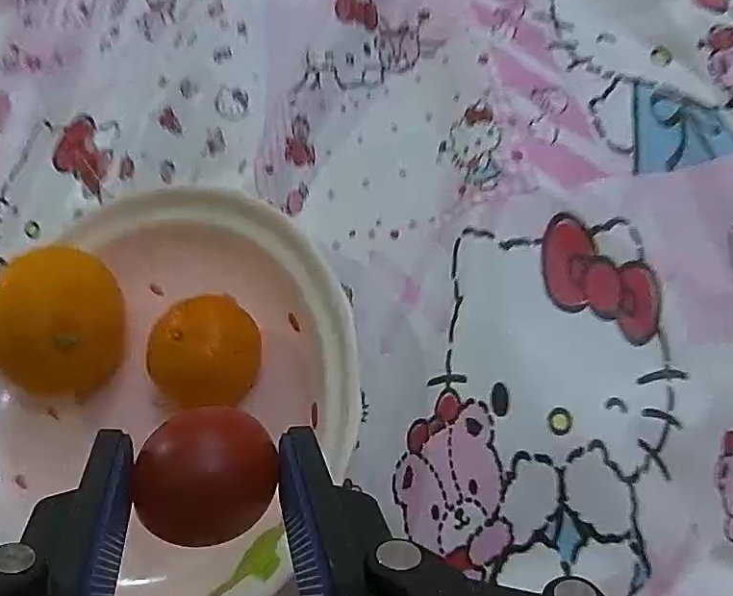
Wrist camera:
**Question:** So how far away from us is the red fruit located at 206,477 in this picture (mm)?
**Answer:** That's 107 millimeters.

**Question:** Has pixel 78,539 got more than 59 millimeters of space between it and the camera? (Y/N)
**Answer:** Y

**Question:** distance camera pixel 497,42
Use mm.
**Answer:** It's 230 millimeters away.

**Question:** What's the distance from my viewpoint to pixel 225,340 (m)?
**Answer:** 0.201 meters or so.

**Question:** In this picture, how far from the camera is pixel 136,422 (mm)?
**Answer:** 228 millimeters or so.

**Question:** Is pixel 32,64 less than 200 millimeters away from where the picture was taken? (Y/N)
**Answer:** N

